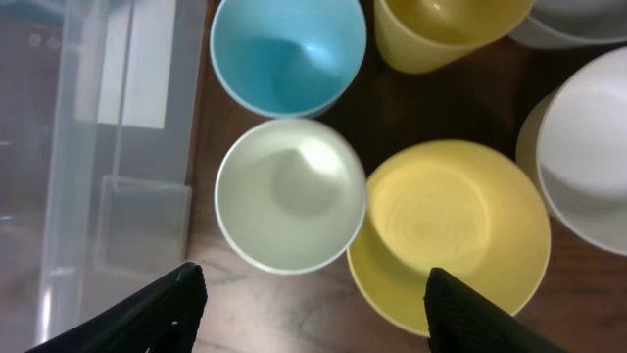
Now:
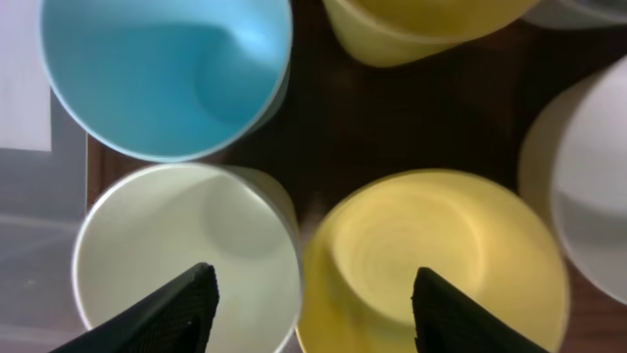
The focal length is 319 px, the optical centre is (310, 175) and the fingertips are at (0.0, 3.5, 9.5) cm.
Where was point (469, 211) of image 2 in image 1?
[478, 182]
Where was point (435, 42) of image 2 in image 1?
[451, 48]
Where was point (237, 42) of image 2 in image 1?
[306, 55]
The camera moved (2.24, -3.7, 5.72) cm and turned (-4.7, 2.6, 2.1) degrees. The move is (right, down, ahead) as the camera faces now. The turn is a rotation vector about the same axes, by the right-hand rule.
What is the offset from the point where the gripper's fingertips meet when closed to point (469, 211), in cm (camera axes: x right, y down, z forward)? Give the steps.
In image 1: (478, 182)
Lens distortion: small
With the camera's turn undone = (478, 182) rotated by (4.7, -2.6, -2.1) degrees = (460, 150)
Disparity in y = 150 - 211 = -61 px
Pixels from centre = 150 - 175 = -25 px
Depth = (focal length * move down - pixels from centre * move ahead) / disparity = (319 * (-3.7) - (-25) * 5.72) / (-61) = (-1180.3 - (-143)) / (-61) = -1037.3 / (-61) = 17.0 cm
Right of the camera = (x - centre x) * depth / focal length = (469 - 310) * 17.0 / 319 = 8.5 cm
Down from the camera = (y - centre y) * depth / focal length = (211 - 175) * 17.0 / 319 = 1.9 cm
Offset = (right, down, depth) - fingertips = (8.5, 1.9, 17.0) - (0.0, 3.5, 9.5) = (8.5, -1.6, 7.5) cm
Between the fingers? no
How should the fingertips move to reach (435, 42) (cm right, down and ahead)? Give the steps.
In image 1: (451, 48)
Lens distortion: small
With the camera's turn undone = (451, 48) rotated by (4.7, -2.6, -2.1) degrees = (434, 14)
Disparity in y = 14 - 42 = -28 px
Pixels from centre = 14 - 175 = -161 px
Depth = (focal length * move down - pixels from centre * move ahead) / disparity = (319 * (-3.7) - (-161) * 5.72) / (-28) = (-1180.3 - (-920.92)) / (-28) = -259.38 / (-28) = 9.3 cm
Right of the camera = (x - centre x) * depth / focal length = (435 - 310) * 9.3 / 319 = 3.6 cm
Down from the camera = (y - centre y) * depth / focal length = (42 - 175) * 9.3 / 319 = -3.9 cm
Offset = (right, down, depth) - fingertips = (3.6, -3.9, 9.3) - (0.0, 3.5, 9.5) = (3.6, -7.4, -0.2) cm
Between the fingers? no
